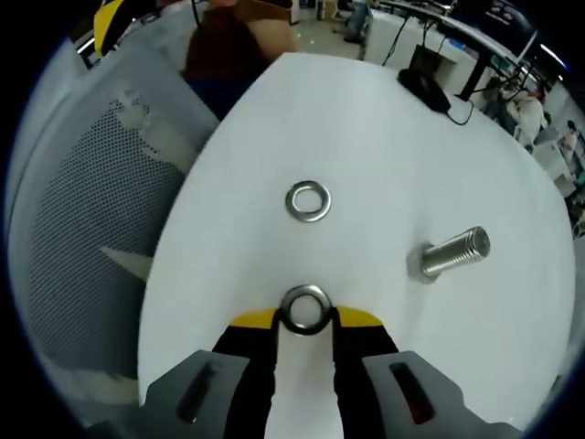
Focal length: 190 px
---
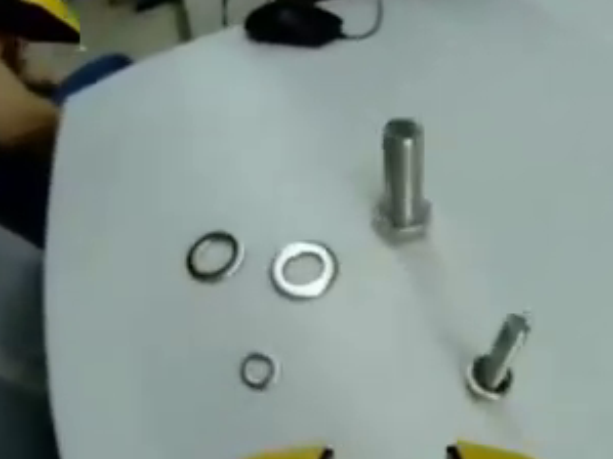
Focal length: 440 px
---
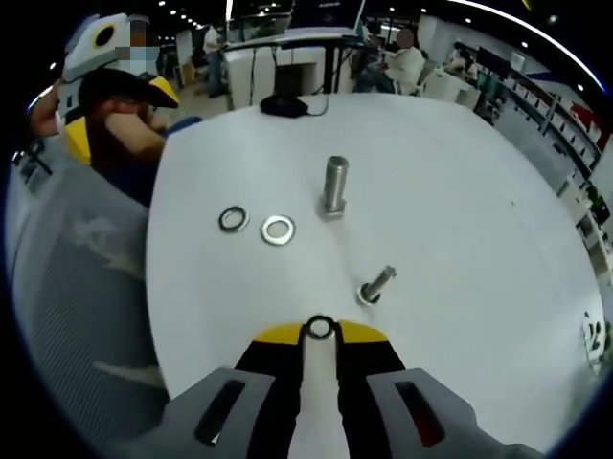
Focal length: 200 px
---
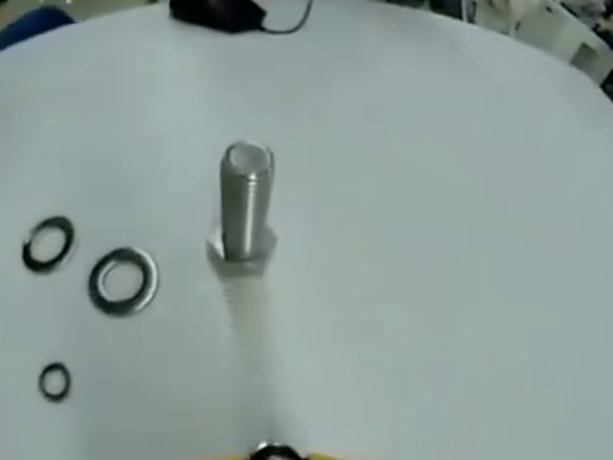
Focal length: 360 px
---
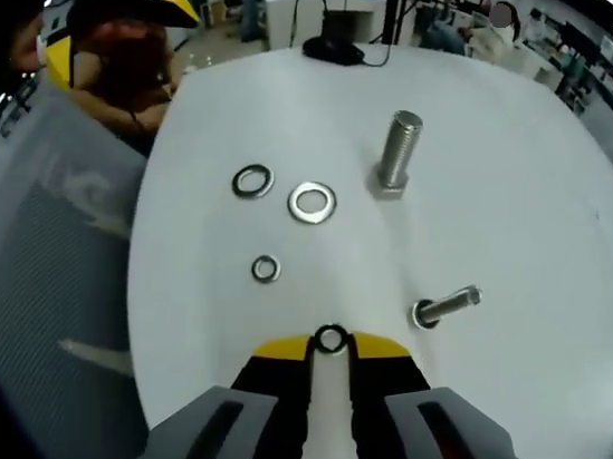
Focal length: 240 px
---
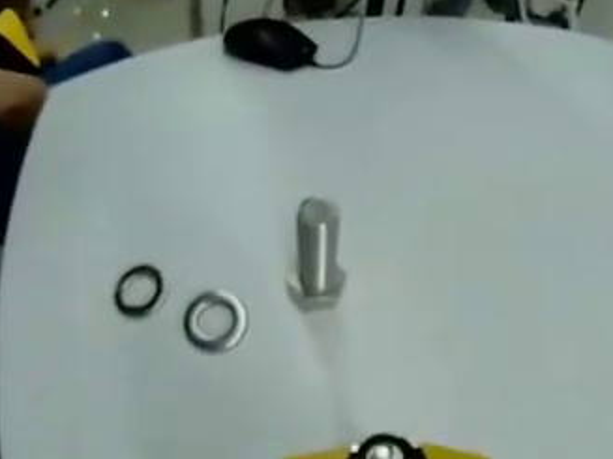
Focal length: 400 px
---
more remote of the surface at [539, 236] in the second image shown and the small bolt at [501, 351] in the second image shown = surface at [539, 236] in the second image shown
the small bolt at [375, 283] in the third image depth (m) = 0.137
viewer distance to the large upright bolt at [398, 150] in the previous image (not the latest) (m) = 0.137
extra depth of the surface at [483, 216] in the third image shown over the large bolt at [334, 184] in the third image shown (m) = 0.051
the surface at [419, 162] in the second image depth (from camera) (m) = 0.201
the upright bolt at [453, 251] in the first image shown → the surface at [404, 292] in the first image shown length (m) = 0.054
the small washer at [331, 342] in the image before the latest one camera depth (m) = 0.128
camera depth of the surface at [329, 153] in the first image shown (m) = 0.173
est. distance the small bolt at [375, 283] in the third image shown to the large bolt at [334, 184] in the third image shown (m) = 0.095
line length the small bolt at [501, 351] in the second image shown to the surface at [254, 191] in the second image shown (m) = 0.185
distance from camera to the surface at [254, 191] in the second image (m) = 0.279
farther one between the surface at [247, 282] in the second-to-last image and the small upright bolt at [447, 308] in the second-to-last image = surface at [247, 282] in the second-to-last image
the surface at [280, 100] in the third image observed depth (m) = 0.347
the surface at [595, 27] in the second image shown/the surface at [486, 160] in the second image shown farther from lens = surface at [595, 27] in the second image shown
